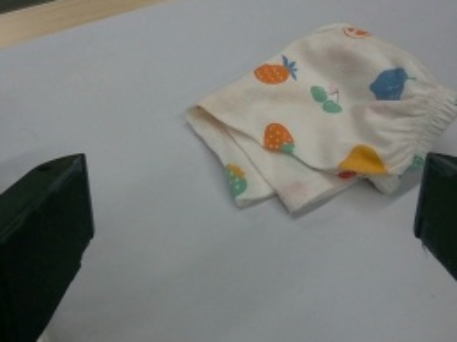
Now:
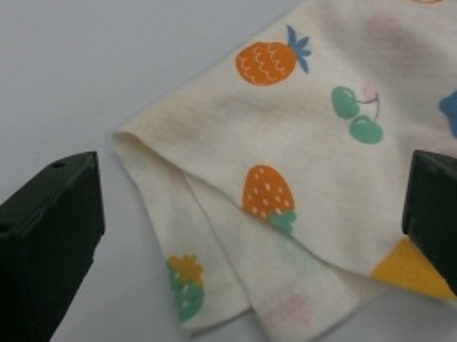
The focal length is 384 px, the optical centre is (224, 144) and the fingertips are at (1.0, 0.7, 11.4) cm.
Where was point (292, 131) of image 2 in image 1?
[289, 107]
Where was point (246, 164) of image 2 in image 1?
[264, 123]
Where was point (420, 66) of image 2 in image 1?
[358, 69]
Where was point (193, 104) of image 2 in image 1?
[233, 94]
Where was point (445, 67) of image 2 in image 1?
[370, 68]
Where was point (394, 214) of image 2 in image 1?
[348, 141]
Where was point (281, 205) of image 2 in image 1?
[286, 140]
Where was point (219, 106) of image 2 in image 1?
[247, 95]
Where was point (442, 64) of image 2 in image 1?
[368, 67]
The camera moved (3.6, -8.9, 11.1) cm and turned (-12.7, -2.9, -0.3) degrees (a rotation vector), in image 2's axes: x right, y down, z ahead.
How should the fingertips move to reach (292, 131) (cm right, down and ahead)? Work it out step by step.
In image 1: (289, 107)
Lens distortion: small
With the camera's turn undone = (289, 107) rotated by (12.7, 2.9, 0.3) degrees = (313, 17)
Shift in y = 17 - 131 = -114 px
Pixels from centre = 17 - 144 = -127 px
Depth = (focal length · move down - pixels from centre · move ahead) / shift = (384 · (-8.9) - (-127) · 11.1) / (-114) = (-3417.6 - (-1409.7)) / (-114) = -2007.9 / (-114) = 17.6 cm
Right of the camera = (x - centre x) · depth / focal length = (292 - 224) · 17.6 / 384 = 3.1 cm
Down from the camera = (y - centre y) · depth / focal length = (131 - 144) · 17.6 / 384 = -0.6 cm
Offset = (right, down, depth) - fingertips = (3.1, -0.6, 17.6) - (1.0, 0.7, 11.4) = (2.1, -1.3, 6.2) cm
Between the fingers? no
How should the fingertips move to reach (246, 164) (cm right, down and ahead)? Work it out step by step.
In image 1: (264, 123)
Lens distortion: small
With the camera's turn undone = (264, 123) rotated by (12.7, 2.9, 0.3) degrees = (286, 35)
Shift in y = 35 - 164 = -129 px
Pixels from centre = 35 - 144 = -109 px
Depth = (focal length · move down - pixels from centre · move ahead) / shift = (384 · (-8.9) - (-109) · 11.1) / (-129) = (-3417.6 - (-1209.9)) / (-129) = -2207.7 / (-129) = 17.1 cm
Right of the camera = (x - centre x) · depth / focal length = (246 - 224) · 17.1 / 384 = 1.0 cm
Down from the camera = (y - centre y) · depth / focal length = (164 - 144) · 17.1 / 384 = 0.9 cm
Offset = (right, down, depth) - fingertips = (1.0, 0.9, 17.1) - (1.0, 0.7, 11.4) = (0.0, 0.2, 5.7) cm
Between the fingers? no
